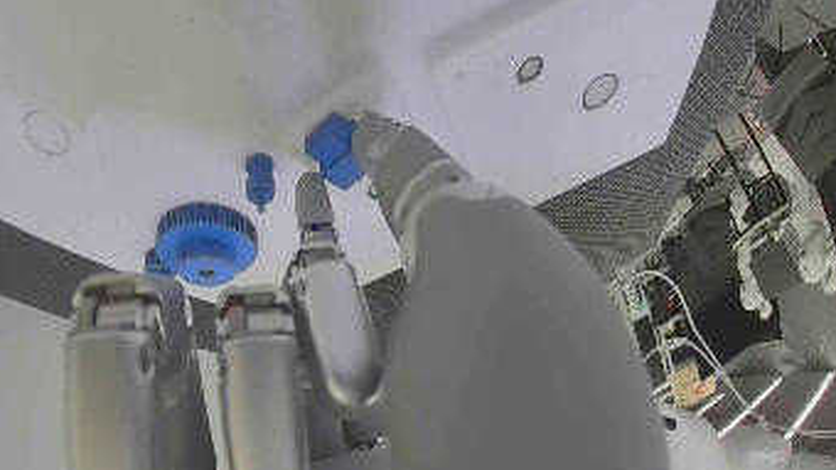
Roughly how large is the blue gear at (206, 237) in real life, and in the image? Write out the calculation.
Actual span ≈ 4.3 cm
Edge pixels: (206, 203), (206, 284)
Apparent span = 284 - 203 = 81 px
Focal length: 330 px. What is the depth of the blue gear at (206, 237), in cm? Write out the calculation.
Distance = focal length · actual span / apparent span = 330 · 4.3 / 81 = 17.5 cm
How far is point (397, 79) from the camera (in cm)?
13.4
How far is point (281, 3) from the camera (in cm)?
9.7
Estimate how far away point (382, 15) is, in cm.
11.1
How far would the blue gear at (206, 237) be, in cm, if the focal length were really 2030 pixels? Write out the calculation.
Distance = focal length · actual span / apparent span = 2030 · 4.3 / 81 = 107.8 cm
